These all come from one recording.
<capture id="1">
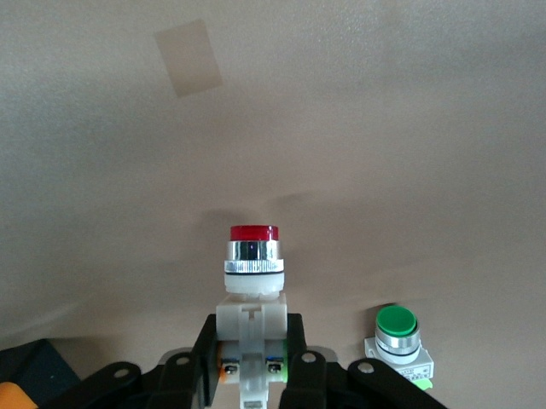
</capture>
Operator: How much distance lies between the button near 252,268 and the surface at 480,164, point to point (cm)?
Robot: about 15 cm
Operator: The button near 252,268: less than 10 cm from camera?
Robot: no
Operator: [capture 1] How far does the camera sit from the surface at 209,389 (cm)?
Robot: about 13 cm
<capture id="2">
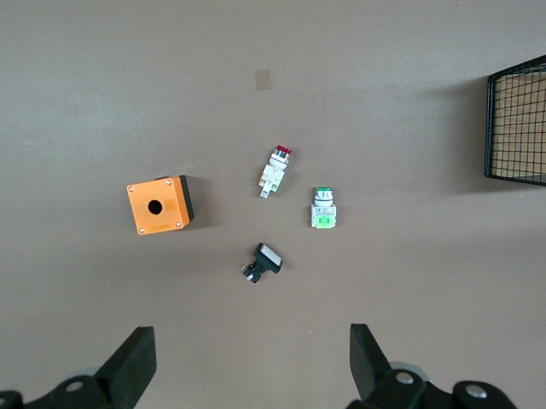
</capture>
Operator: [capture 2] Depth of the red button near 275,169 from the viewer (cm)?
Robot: about 50 cm
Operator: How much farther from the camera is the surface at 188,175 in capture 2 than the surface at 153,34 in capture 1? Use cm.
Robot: 39 cm
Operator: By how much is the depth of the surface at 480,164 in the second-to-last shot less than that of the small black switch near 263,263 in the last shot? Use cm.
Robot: 34 cm
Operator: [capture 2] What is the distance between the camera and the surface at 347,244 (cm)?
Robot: about 55 cm
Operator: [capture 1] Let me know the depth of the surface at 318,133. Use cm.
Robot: about 17 cm
